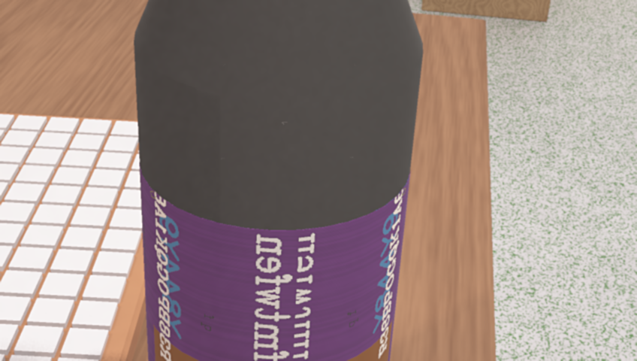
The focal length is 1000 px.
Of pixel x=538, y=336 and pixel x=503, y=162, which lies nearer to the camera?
pixel x=538, y=336

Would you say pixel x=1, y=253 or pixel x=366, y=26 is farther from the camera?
pixel x=1, y=253

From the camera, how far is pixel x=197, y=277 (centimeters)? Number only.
26.4

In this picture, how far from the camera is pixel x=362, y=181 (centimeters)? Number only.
25.2

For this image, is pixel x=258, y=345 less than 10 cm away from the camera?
No.

